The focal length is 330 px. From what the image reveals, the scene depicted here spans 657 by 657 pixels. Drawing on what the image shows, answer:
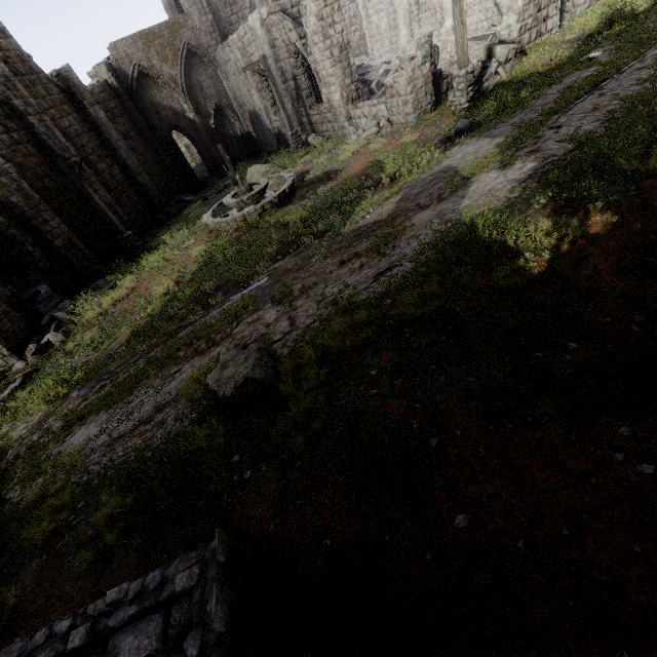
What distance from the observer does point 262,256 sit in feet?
32.4

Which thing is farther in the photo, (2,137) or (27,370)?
(2,137)

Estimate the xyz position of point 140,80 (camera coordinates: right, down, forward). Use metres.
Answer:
(-13.29, -17.49, 23.17)

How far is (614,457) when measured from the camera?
10.8 ft

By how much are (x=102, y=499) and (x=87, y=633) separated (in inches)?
111

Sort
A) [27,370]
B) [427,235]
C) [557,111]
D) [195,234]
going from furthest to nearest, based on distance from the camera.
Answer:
[195,234] → [27,370] → [557,111] → [427,235]

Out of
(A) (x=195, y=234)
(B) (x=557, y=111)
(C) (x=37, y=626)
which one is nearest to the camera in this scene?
(C) (x=37, y=626)

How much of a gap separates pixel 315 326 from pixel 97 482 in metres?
4.67

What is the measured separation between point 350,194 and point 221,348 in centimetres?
638

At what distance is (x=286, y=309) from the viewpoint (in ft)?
24.0

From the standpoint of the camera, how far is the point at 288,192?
42.8 ft

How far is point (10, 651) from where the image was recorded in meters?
3.34

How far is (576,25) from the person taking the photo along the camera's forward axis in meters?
14.5

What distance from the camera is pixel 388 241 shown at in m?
7.62

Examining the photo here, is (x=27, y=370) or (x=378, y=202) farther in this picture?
(x=27, y=370)

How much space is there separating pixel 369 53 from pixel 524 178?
32765 millimetres

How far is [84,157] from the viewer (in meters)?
17.9

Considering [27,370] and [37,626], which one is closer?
[37,626]

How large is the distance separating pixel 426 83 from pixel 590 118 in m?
7.15

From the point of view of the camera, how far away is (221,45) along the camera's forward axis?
916 inches

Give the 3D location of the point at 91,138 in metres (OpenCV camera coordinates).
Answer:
(-13.58, -10.93, 18.86)

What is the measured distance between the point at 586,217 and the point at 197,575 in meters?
7.81

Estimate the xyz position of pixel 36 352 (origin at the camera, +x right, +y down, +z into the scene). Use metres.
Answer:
(-9.79, 0.81, 11.01)
